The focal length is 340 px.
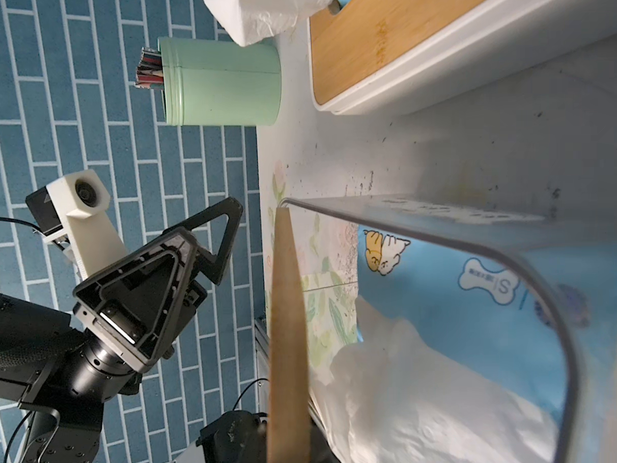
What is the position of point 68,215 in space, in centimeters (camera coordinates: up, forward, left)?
(1.0, 21.1, 15.8)

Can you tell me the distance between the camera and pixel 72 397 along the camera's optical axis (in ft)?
0.89

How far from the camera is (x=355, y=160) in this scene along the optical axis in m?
0.34

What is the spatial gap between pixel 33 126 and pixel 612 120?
27.24 inches

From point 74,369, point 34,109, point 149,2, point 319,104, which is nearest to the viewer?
point 319,104

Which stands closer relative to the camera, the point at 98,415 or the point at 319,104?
the point at 319,104

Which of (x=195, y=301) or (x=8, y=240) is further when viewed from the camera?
(x=8, y=240)

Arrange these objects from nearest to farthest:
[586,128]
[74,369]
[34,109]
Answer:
[586,128]
[74,369]
[34,109]

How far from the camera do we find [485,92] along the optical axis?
8.24 inches

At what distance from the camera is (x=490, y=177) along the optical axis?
0.21 metres

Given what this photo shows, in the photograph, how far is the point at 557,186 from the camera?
17.8cm

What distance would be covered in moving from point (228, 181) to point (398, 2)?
56.1 centimetres

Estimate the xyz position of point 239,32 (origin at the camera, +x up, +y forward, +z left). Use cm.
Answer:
(9.9, 18.6, 3.8)

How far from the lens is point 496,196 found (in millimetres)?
207

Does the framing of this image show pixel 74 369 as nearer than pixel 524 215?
No

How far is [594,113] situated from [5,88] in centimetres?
70.6

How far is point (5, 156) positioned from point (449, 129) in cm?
64.4

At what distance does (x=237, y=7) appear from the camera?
172mm

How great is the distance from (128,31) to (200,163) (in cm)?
23.3

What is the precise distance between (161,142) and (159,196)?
0.09 metres

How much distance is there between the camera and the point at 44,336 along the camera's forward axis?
0.25 meters

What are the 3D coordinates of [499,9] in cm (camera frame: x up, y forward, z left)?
(6.9, 12.4, -6.3)

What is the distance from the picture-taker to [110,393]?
0.933 feet
